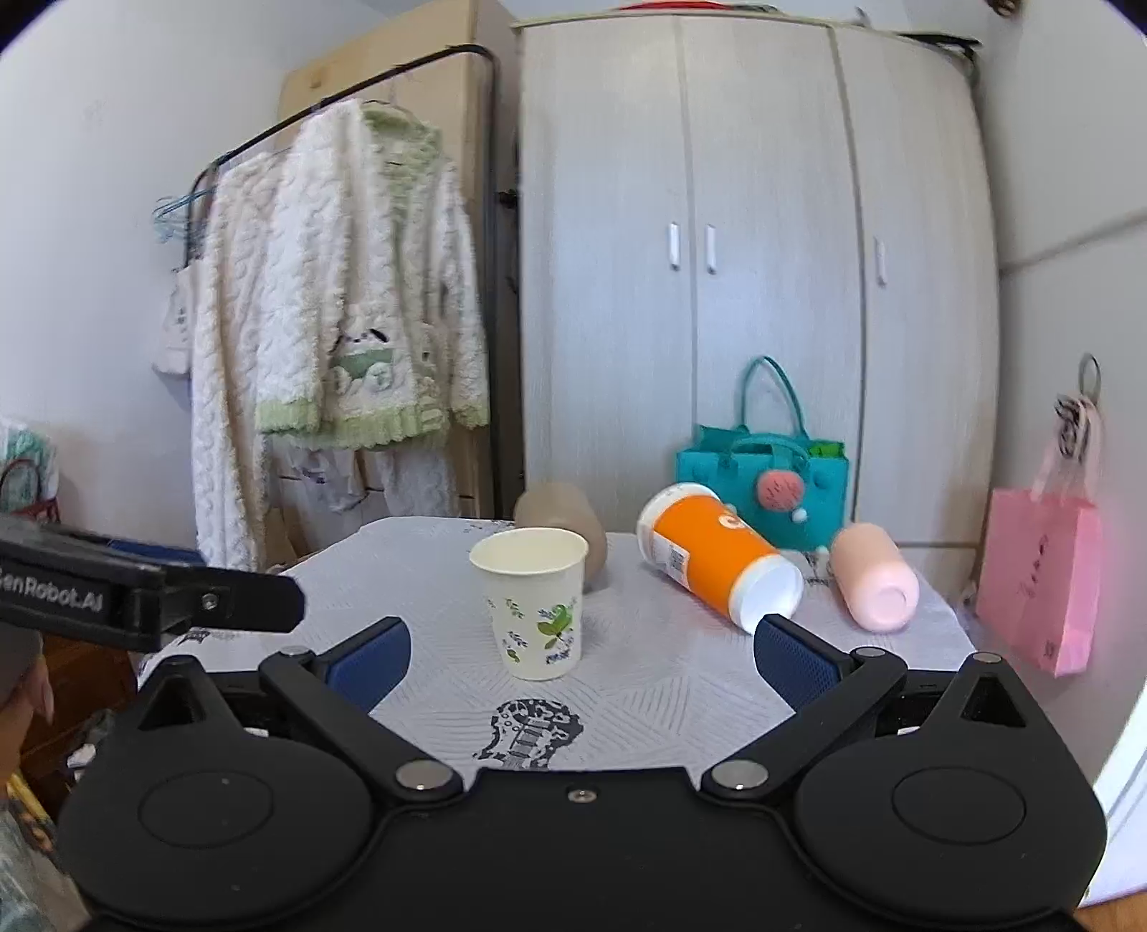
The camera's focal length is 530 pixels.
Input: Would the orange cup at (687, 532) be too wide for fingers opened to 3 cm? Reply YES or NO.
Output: YES.
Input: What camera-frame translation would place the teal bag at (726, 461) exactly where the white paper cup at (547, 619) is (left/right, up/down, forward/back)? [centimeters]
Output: left: 25.8 / down: 13.2 / back: 54.8
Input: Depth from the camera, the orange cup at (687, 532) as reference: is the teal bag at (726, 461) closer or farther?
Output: farther
